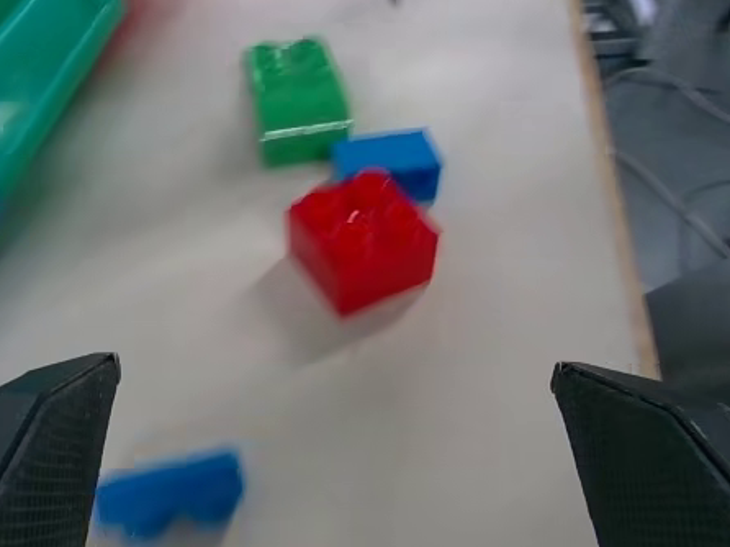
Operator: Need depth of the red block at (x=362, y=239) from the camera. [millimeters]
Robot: 179 mm
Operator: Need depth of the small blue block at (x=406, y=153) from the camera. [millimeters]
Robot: 212 mm
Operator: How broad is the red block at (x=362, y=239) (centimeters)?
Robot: 3.9 cm
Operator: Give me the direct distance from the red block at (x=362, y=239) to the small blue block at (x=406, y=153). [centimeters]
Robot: 5.0 cm
